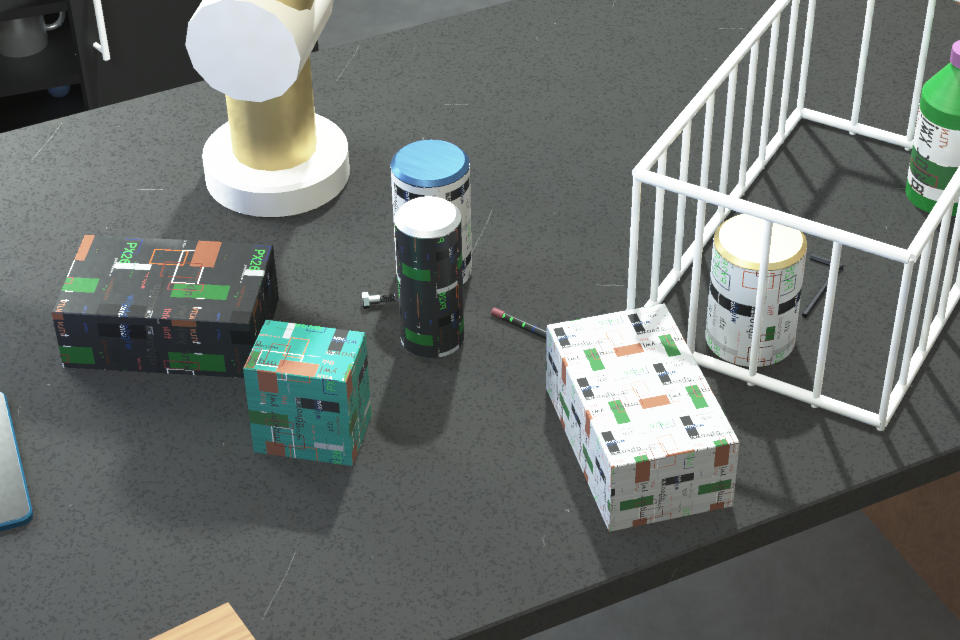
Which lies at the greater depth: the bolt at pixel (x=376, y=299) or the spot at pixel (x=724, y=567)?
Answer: the spot at pixel (x=724, y=567)
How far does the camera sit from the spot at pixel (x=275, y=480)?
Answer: about 1.43 meters
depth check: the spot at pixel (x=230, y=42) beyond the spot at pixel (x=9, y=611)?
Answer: yes
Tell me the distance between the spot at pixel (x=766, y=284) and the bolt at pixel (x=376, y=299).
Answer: about 0.34 meters
